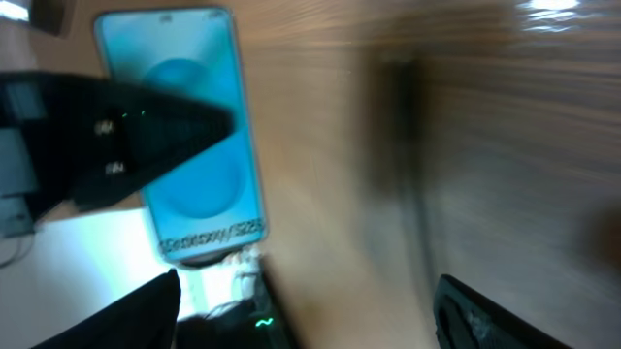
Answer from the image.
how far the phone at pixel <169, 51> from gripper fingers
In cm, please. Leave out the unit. 13.6
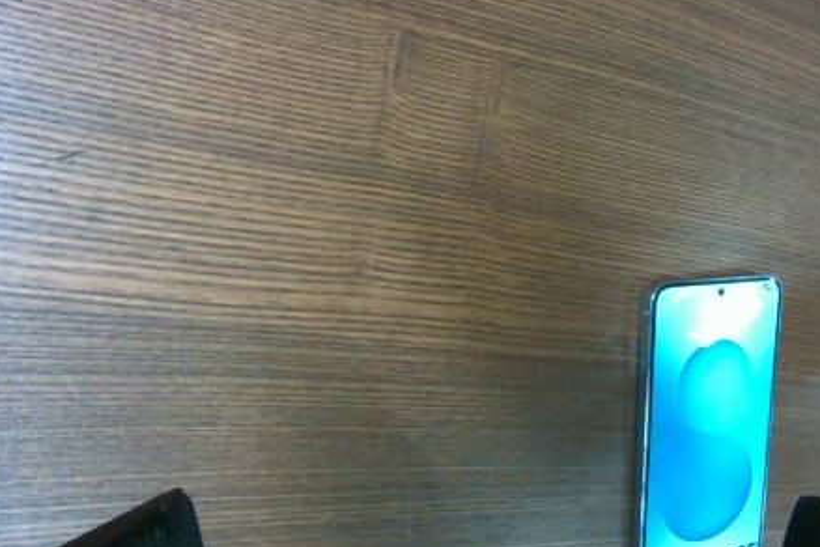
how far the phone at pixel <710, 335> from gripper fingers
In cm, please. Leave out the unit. 18.7
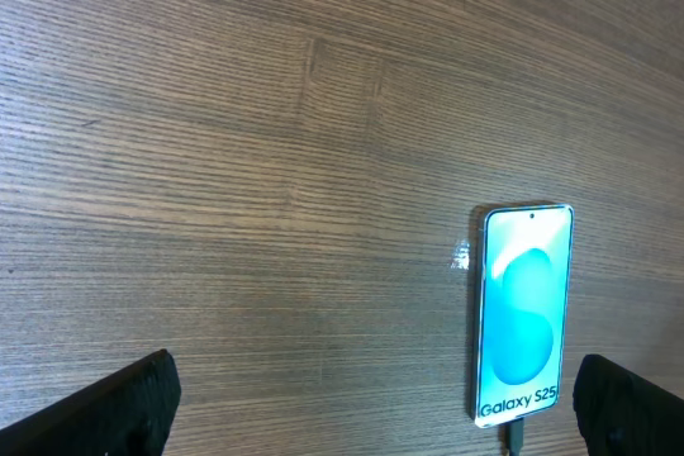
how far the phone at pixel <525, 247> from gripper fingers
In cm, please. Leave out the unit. 18.7
